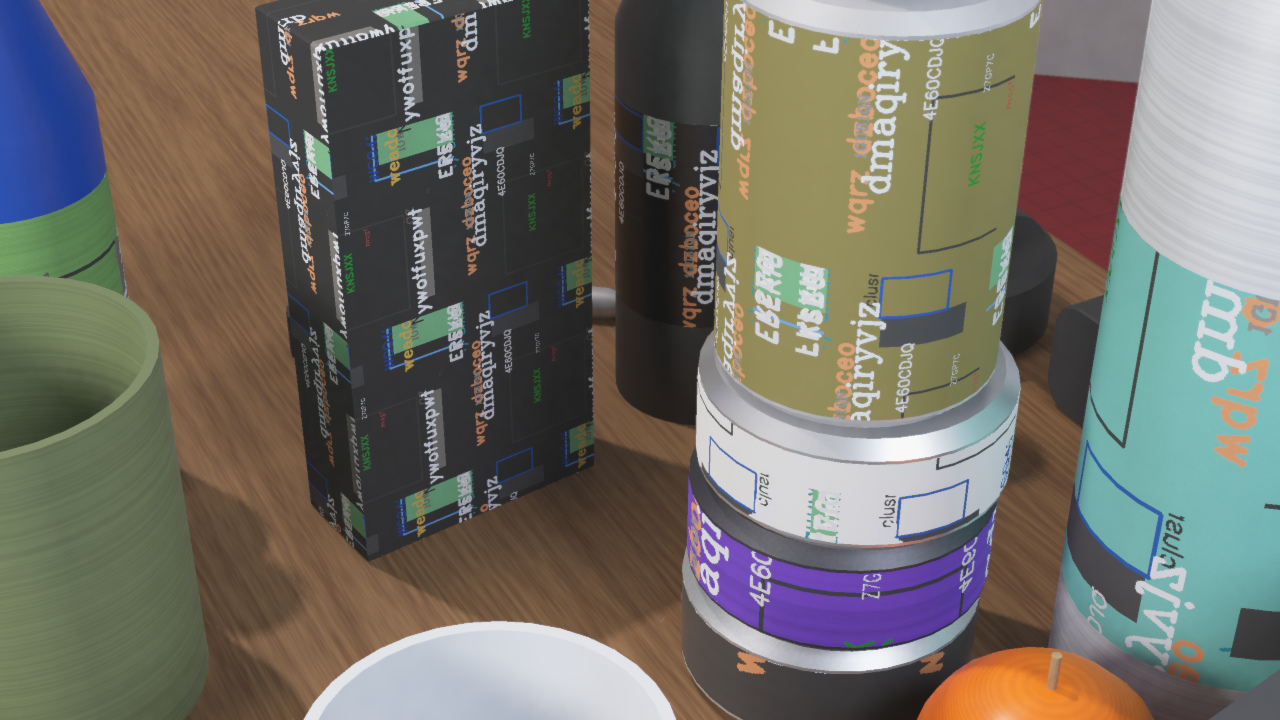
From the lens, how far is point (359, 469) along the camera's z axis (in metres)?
0.566

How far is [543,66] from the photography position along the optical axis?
54.0cm

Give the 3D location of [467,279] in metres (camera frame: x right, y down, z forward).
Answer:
(-0.052, -0.024, 0.558)

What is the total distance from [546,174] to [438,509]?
0.115 m

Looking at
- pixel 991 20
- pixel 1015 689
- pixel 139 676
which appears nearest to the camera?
pixel 991 20

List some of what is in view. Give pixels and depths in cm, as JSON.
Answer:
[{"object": "box", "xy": [433, 252], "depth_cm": 54.6}]

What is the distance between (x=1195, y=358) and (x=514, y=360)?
22.4 cm

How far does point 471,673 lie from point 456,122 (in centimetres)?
17.1

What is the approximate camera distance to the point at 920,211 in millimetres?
429

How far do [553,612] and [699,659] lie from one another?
59 millimetres

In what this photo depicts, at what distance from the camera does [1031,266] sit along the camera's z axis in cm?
67.5

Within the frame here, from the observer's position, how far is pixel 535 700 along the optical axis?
43.7 cm

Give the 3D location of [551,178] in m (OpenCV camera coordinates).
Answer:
(-0.027, -0.055, 0.561)

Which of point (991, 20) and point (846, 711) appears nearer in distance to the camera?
point (991, 20)

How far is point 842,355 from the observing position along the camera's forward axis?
1.475 feet

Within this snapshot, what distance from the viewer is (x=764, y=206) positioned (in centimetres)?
44.1

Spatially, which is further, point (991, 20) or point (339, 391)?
point (339, 391)

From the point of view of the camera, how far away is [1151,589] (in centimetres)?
47.7
